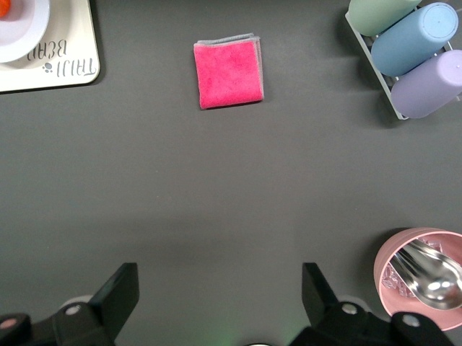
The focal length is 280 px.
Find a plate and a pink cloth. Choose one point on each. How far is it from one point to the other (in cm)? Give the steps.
Plate: pixel (23, 27), depth: about 53.2 cm
Pink cloth: pixel (228, 63), depth: about 50.7 cm
Difference across the image: about 40.2 cm
Depth difference = 53.2 - 50.7 = 2.5 cm
Total distance = sqrt(difference across the image^2 + depth difference^2) = sqrt(40.2^2 + 2.5^2) = 40.3 cm
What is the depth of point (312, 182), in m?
0.559
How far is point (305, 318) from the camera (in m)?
0.610
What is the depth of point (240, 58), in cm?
50.6
